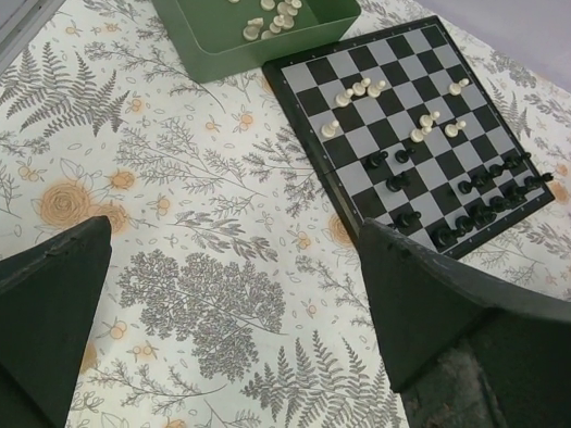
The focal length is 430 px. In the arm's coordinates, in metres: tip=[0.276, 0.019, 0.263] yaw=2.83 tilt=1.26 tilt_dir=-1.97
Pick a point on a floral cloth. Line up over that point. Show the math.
Floral cloth: at (234, 322)
Spot straight below the gripper: (159, 295)
Offset right in the picture ≈ 0.070 m
Offset up in the picture ≈ -0.021 m
Picture right, in the arm's axes = (cos(yaw), sin(yaw)) = (cos(2.83), sin(2.83)) = (-0.952, 0.307)
Picture up, in the arm's axes = (-sin(yaw), cos(yaw)) = (-0.307, -0.952)
Move = offset right · picture right + offset up · picture up = 0.070 · (-0.952, 0.307) + (-0.021) · (-0.307, -0.952) = (-0.060, 0.041) m
Target = tip + move = (0.276, 0.019) + (-0.060, 0.041) = (0.216, 0.060) m
Length of the move = √((-0.060)² + 0.041²) = 0.073 m
Lined up already (within 0.02 m)? 0.073 ≥ 0.02, so no
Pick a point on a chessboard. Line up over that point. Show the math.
Chessboard: at (471, 184)
Spot straight below the gripper: (159, 295)
Offset right in the picture ≈ 0.345 m
Offset up in the picture ≈ 0.133 m
Picture right, in the arm's axes = (cos(yaw), sin(yaw)) = (cos(2.83), sin(2.83)) = (-0.952, 0.307)
Picture up, in the arm's axes = (-sin(yaw), cos(yaw)) = (-0.307, -0.952)
Move = offset right · picture right + offset up · picture up = 0.345 · (-0.952, 0.307) + 0.133 · (-0.307, -0.952) = (-0.369, -0.021) m
Target = tip + move = (0.276, 0.019) + (-0.369, -0.021) = (-0.093, -0.002) m
Length of the move = √((-0.369)² + (-0.021)²) = 0.370 m
Lined up already (within 0.02 m)? 0.370 ≥ 0.02, so no
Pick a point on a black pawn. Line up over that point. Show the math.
Black pawn: at (404, 153)
Spot straight below the gripper: (159, 295)
Offset right in the picture ≈ 0.258 m
Offset up in the picture ≈ 0.160 m
Picture right, in the arm's axes = (cos(yaw), sin(yaw)) = (cos(2.83), sin(2.83)) = (-0.952, 0.307)
Picture up, in the arm's axes = (-sin(yaw), cos(yaw)) = (-0.307, -0.952)
Move = offset right · picture right + offset up · picture up = 0.258 · (-0.952, 0.307) + 0.160 · (-0.307, -0.952) = (-0.295, -0.073) m
Target = tip + move = (0.276, 0.019) + (-0.295, -0.073) = (-0.019, -0.054) m
Length of the move = √((-0.295)² + (-0.073)²) = 0.304 m
Lined up already (within 0.02 m)? 0.304 ≥ 0.02, so no
